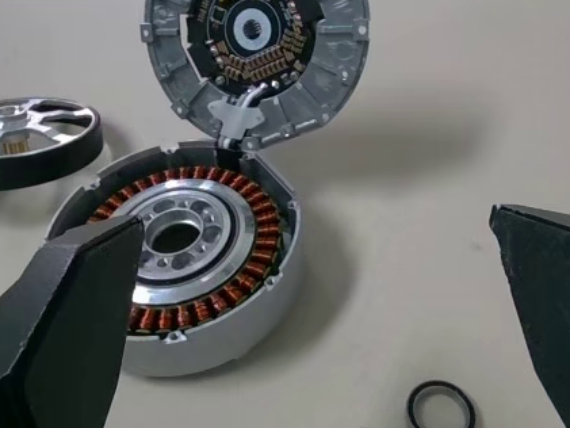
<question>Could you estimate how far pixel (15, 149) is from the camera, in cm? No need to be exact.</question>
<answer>24 cm</answer>
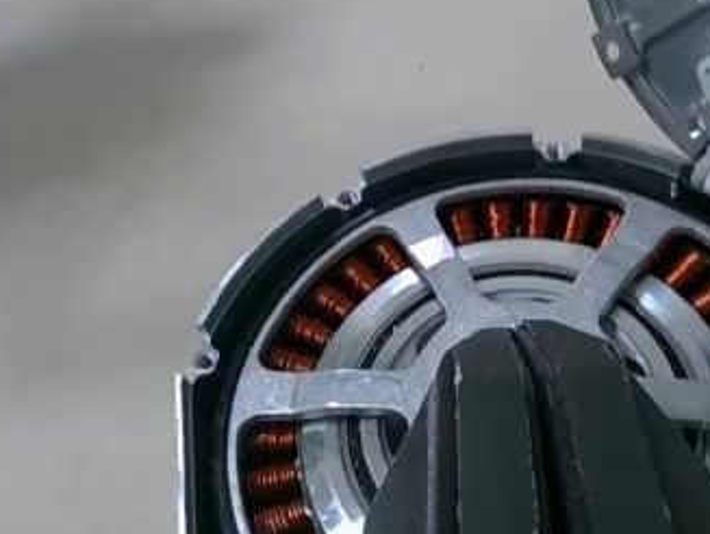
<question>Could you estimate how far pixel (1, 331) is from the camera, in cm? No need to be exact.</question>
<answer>16 cm</answer>
